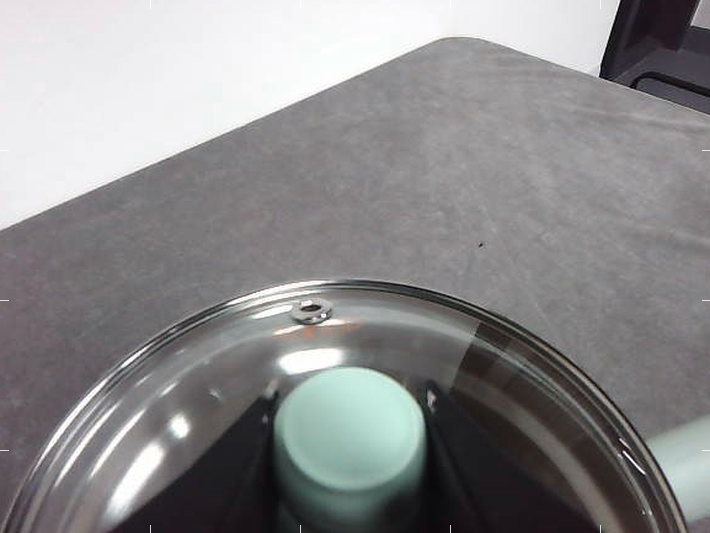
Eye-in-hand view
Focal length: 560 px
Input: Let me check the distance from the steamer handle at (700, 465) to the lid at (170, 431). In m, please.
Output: 0.174 m
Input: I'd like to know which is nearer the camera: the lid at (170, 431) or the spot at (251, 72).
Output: The lid at (170, 431)
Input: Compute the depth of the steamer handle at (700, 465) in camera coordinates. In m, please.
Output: 0.190 m
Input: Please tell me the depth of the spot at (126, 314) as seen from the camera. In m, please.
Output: 0.386 m
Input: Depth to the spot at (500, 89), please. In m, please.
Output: 0.654 m
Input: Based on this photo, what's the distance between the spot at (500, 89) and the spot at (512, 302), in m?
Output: 0.344 m
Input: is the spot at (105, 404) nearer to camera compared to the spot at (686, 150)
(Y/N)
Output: Y
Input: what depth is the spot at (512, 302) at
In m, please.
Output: 0.406 m
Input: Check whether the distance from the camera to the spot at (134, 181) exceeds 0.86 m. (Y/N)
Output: N
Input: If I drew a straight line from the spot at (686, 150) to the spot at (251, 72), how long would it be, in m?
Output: 0.439 m
